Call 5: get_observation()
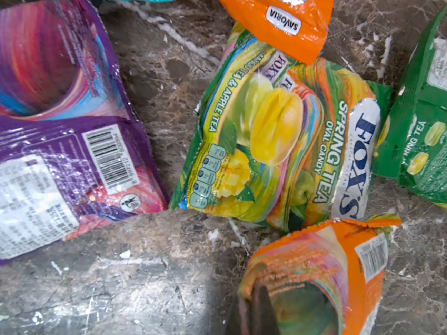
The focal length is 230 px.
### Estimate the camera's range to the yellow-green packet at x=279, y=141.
14.8 cm

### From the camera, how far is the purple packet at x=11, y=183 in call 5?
13.4 cm

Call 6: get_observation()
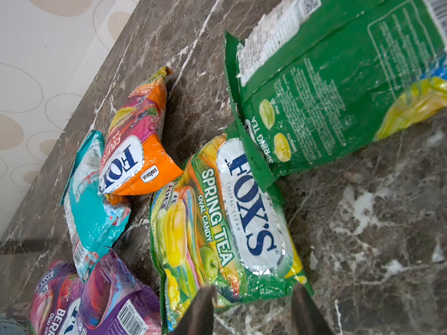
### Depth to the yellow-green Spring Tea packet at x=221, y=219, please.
17.3 cm

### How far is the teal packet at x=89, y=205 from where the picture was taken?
30.3 cm

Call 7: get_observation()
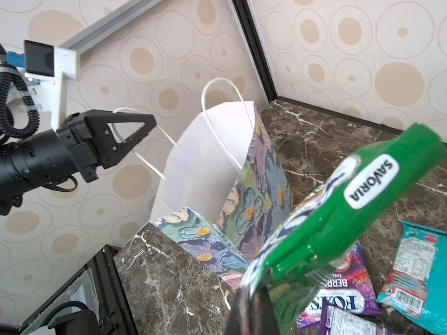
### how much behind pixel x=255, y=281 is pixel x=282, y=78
69.8 cm

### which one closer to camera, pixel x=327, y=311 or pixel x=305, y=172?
pixel x=327, y=311

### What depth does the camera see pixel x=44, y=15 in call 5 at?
13.5 cm

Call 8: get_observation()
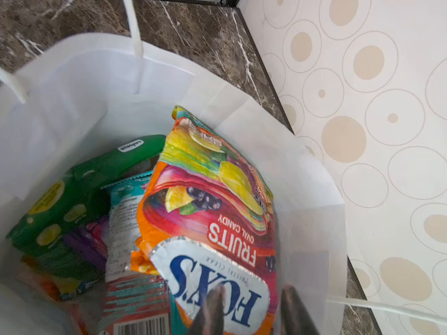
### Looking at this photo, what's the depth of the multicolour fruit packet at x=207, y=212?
14.9 cm

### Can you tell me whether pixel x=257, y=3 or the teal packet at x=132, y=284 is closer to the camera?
the teal packet at x=132, y=284

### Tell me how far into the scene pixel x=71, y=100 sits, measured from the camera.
13.7 cm

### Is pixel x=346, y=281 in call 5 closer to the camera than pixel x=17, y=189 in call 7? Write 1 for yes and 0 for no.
1

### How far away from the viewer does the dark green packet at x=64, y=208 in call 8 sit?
19.8 cm

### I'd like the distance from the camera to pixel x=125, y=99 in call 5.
15.7 cm

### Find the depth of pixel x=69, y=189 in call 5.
14.1 cm

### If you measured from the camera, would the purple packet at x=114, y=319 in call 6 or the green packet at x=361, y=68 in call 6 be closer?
the green packet

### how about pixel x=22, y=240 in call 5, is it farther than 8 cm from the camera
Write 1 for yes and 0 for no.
1

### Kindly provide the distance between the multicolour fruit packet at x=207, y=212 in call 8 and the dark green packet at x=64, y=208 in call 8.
12.3 cm

